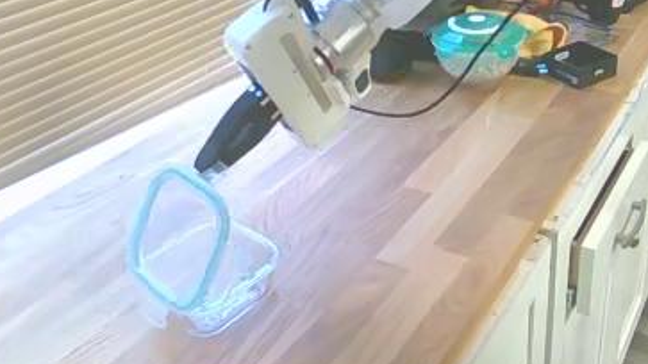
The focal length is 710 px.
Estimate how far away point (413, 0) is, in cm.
69.3
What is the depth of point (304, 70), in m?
0.755
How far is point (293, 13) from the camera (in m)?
0.703
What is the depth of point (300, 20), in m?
0.715
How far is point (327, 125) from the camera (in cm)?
82.2
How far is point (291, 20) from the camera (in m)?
0.705
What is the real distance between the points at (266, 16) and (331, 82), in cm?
13.2
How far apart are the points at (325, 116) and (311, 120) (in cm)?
2.3
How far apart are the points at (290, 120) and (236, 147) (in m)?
0.092
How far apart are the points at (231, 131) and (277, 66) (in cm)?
8.3
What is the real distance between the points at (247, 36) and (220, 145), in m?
0.124
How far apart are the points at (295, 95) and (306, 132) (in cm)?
6.1
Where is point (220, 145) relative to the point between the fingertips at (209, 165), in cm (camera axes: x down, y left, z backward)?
-2.1, -1.3, 0.6
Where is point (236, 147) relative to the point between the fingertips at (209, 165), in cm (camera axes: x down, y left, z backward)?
-1.8, -2.6, -0.6
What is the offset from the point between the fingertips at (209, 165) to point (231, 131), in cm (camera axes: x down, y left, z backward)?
-3.5, -2.3, 0.4
